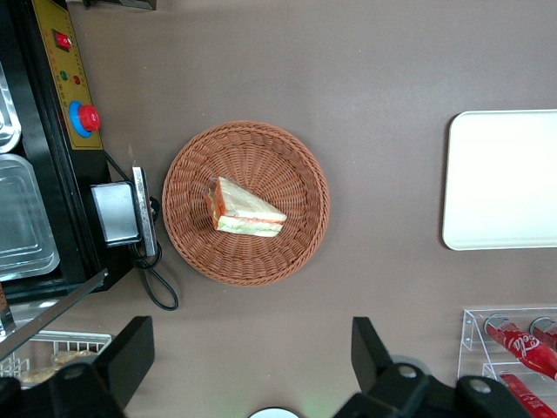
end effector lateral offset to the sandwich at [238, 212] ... left: 5.1cm
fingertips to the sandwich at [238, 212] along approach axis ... 36.8cm
